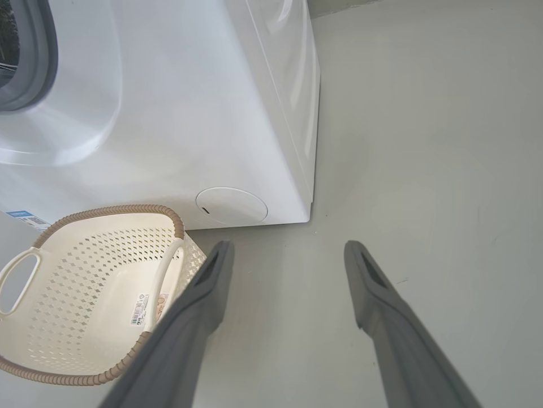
[request] If I'm looking through this camera, how far away is the basket at <88, 283> in mm? Answer in JSON.
[reply] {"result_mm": 489}
[request] am i right that the spot at pixel <317, 29> is further from camera than the round cover at <230, 205>
Answer in JSON.
[reply] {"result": true}
[request] I need to know which is nearer the camera, the spot at pixel <22, 156> or the spot at pixel <95, 122>. Answer in JSON.
[reply] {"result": "spot at pixel <95, 122>"}
